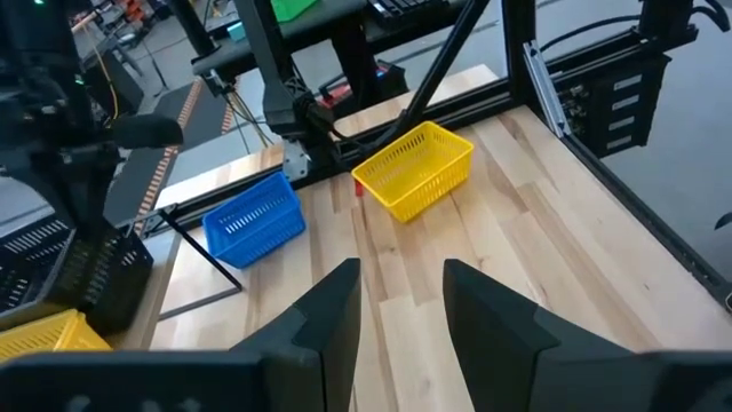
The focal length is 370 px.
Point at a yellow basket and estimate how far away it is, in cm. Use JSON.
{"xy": [418, 167], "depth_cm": 60.3}
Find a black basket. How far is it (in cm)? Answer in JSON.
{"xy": [64, 272], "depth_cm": 30.2}
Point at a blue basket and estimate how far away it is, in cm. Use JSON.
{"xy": [272, 227], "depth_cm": 55.7}
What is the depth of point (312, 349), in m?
0.058
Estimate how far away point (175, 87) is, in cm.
392.8
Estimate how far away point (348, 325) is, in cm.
8.0
